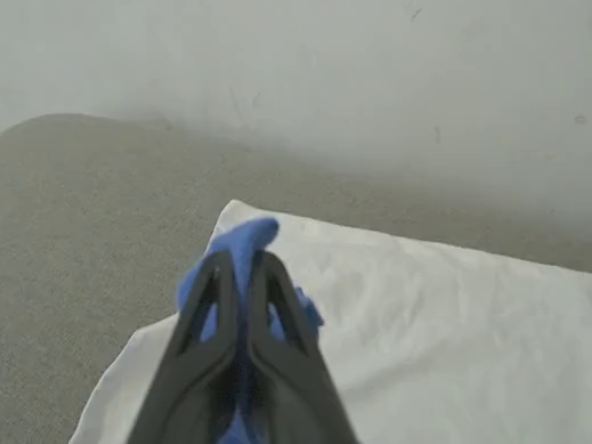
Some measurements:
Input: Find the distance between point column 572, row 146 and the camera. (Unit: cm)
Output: 52 centimeters
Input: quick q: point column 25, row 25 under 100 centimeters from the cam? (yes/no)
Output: yes
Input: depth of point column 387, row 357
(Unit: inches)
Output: 15 inches
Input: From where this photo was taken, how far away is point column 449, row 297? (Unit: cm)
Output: 41 centimeters
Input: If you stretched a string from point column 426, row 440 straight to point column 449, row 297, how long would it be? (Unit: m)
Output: 0.11 meters
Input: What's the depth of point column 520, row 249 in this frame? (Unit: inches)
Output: 18 inches
